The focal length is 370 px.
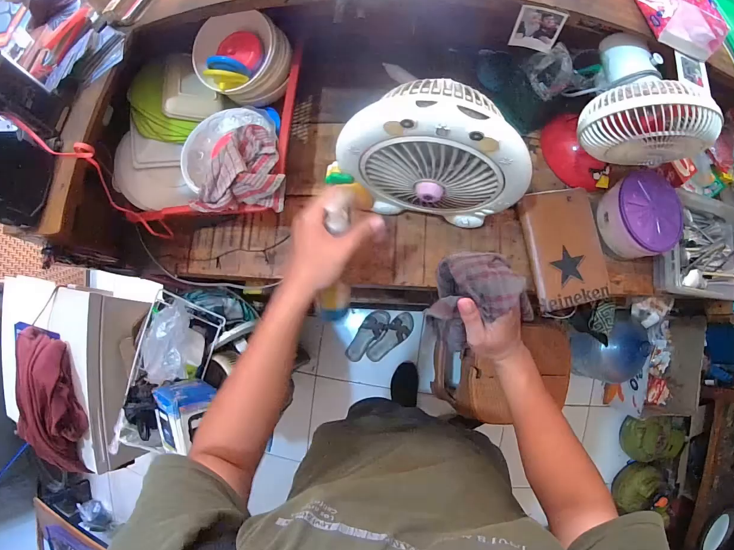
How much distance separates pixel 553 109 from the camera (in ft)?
1.878

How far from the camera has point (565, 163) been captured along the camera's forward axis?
57.8 centimetres

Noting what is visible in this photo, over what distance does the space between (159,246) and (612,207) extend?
2.694ft

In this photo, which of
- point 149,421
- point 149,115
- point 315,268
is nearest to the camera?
point 315,268

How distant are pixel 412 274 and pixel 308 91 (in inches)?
16.34

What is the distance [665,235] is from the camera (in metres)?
0.451

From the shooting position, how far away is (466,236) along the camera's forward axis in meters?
0.597

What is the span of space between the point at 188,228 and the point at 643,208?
0.795 m

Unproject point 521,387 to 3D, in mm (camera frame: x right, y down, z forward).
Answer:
(188, 141, 411)

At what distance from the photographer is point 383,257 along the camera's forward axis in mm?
607

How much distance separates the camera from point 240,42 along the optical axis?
0.489 m

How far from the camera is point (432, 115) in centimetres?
35.2

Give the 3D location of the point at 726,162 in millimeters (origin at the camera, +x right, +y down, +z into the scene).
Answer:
(725, -236, 450)

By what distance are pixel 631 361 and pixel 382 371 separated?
3.191 ft

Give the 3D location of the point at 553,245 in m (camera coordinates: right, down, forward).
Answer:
(0.312, -0.049, 0.559)

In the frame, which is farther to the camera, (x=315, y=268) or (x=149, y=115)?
(x=149, y=115)

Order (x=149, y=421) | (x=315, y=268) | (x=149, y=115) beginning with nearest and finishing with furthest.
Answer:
1. (x=315, y=268)
2. (x=149, y=115)
3. (x=149, y=421)

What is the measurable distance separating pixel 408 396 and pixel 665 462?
1249 millimetres

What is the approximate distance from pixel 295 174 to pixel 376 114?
270 millimetres

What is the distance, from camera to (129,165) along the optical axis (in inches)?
20.02

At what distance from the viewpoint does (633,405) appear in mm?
1143
